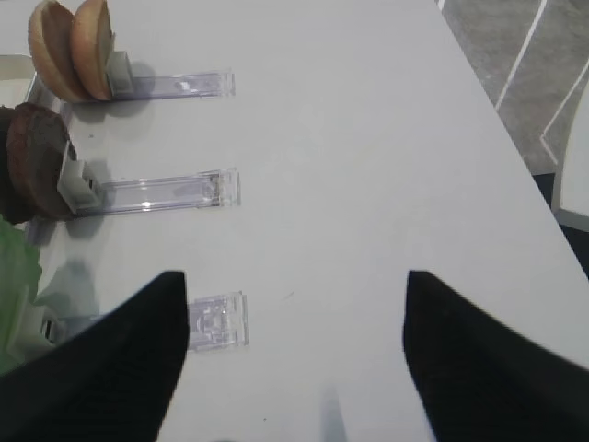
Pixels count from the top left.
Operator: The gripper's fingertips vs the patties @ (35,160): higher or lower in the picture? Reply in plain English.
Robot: In the picture, the gripper's fingertips appear lower than the patties @ (35,160).
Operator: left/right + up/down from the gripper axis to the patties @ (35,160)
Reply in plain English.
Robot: Move the gripper 19 cm left and 2 cm down.
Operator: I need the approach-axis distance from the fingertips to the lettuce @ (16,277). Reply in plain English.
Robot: I'd say 15 cm.
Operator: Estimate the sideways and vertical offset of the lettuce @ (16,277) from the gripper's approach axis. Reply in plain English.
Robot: To center the lettuce @ (16,277) on the tool axis, the gripper moves 18 cm left and 8 cm down.
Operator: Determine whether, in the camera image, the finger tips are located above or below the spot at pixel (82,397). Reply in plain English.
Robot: The finger tips appear above the spot at pixel (82,397) in the camera image.
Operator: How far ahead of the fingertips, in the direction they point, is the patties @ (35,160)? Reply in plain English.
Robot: Something like 21 cm.
